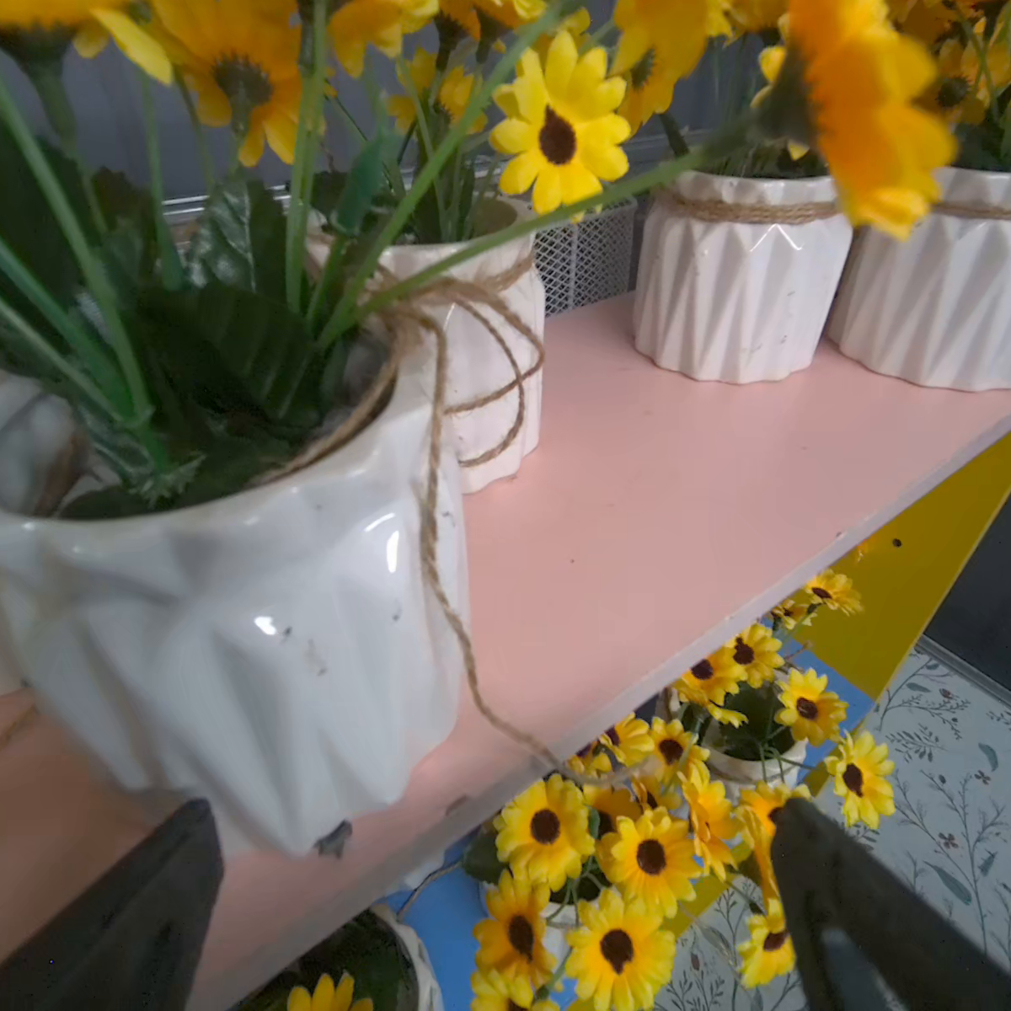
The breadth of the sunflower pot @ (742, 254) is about eighty-four millimetres.
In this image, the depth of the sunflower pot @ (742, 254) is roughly two hundred thirty-three millimetres.
